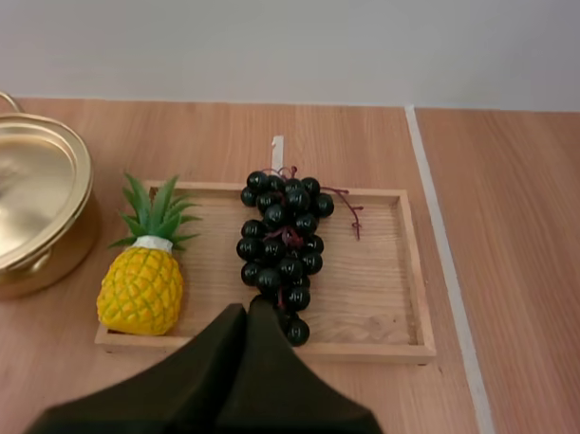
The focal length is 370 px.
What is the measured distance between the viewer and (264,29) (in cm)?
38.9

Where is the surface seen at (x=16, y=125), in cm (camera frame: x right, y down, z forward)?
(-25.6, -8.6, 34.3)

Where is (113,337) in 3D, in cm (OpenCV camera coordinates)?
(-13.8, 9.5, 28.6)

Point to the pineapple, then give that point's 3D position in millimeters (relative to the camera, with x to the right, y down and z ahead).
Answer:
(142, 284), at (-108, 50, 268)

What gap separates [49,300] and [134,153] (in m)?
0.187

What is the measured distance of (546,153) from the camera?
0.418 m

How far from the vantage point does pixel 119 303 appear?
261 mm

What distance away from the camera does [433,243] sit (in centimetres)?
35.6

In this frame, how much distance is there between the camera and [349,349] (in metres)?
0.279

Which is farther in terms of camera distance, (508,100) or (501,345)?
(508,100)

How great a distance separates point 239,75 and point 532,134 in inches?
14.06

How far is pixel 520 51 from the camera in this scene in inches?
16.16

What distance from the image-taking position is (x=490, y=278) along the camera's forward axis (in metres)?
0.333

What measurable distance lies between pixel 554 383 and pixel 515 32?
349 millimetres

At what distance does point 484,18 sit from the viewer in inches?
14.96

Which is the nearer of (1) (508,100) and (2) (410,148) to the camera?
(2) (410,148)

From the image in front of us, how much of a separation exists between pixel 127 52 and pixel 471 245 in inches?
16.45
